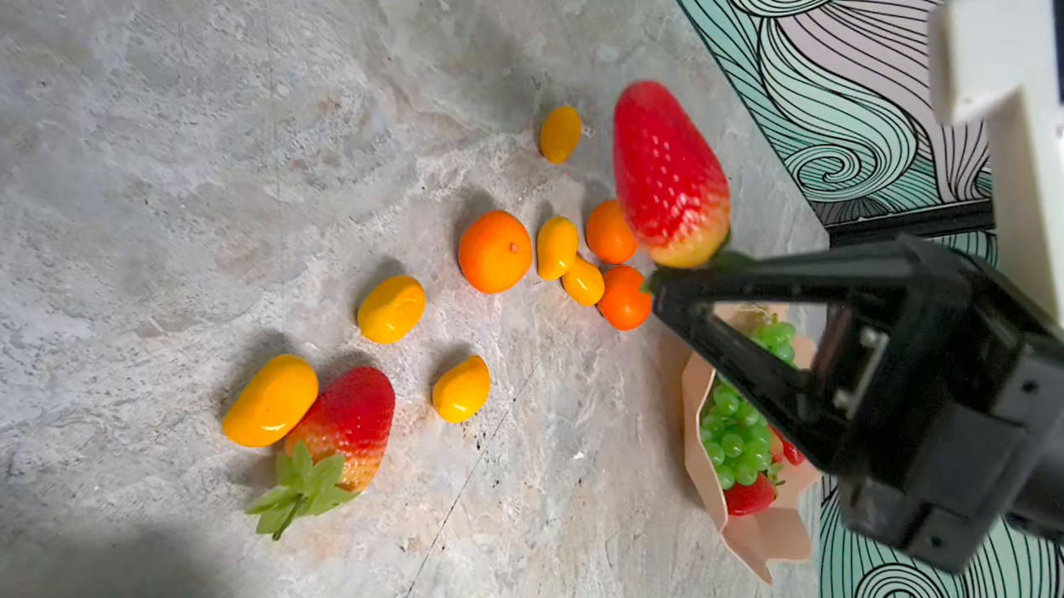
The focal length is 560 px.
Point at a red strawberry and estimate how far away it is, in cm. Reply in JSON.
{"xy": [669, 170], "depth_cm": 17.7}
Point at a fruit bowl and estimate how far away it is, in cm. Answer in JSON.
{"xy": [769, 536], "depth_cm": 49.0}
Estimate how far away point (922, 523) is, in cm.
14.7
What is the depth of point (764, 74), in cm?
65.5
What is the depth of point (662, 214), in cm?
17.9
